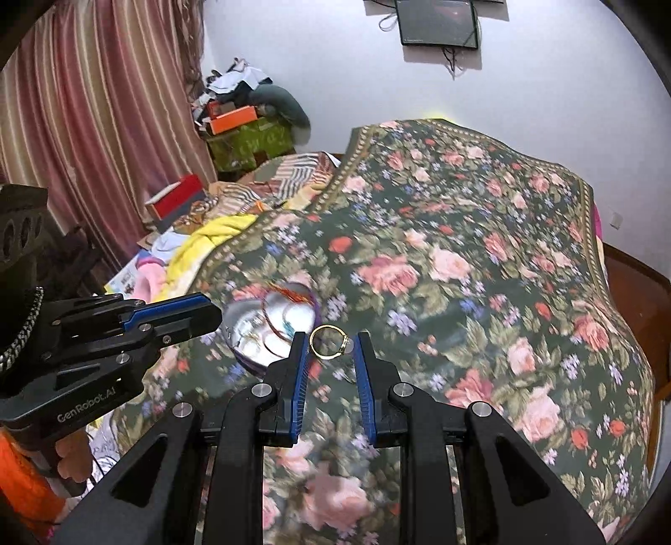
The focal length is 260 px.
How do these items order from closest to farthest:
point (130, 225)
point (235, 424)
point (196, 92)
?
1. point (235, 424)
2. point (130, 225)
3. point (196, 92)

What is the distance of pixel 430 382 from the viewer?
0.208m

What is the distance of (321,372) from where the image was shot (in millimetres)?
234

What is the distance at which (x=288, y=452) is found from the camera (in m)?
0.179

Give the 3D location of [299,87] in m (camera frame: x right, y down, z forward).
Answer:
(-0.178, -1.247, 1.364)

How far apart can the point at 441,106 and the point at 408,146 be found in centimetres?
84.6

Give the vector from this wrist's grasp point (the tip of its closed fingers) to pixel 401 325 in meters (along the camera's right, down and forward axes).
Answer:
(0.069, 0.009, 0.106)

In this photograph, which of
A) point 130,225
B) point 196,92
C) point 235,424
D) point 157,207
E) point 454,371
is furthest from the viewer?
point 196,92

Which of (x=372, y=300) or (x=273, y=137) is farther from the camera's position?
(x=273, y=137)

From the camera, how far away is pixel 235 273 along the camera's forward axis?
0.334 meters

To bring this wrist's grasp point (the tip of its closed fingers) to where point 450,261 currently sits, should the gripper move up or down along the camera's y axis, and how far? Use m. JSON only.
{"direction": "up", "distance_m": 0.055}

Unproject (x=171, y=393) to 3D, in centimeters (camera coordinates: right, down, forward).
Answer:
(-16.7, 12.6, 22.3)

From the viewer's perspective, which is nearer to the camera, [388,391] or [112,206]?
[388,391]

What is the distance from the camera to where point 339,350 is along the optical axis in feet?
0.808

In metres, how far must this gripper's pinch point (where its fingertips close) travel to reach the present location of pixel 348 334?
0.127

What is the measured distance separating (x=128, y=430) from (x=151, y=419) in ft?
0.160

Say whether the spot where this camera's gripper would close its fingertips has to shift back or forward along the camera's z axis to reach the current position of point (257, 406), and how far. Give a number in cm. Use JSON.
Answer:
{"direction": "back", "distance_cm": 5.9}

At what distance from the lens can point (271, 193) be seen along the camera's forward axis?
39.08 inches

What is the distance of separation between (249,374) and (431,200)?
473 mm

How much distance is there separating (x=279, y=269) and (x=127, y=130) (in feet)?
5.723

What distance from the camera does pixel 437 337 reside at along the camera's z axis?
0.223 metres

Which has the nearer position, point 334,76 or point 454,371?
point 454,371

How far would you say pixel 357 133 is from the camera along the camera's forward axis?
2.095 ft

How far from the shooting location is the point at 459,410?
68 millimetres

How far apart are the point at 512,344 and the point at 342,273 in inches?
7.78

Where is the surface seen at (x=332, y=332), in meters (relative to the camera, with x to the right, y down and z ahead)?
(0.006, 0.056, 0.259)

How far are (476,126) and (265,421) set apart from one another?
1.532 m
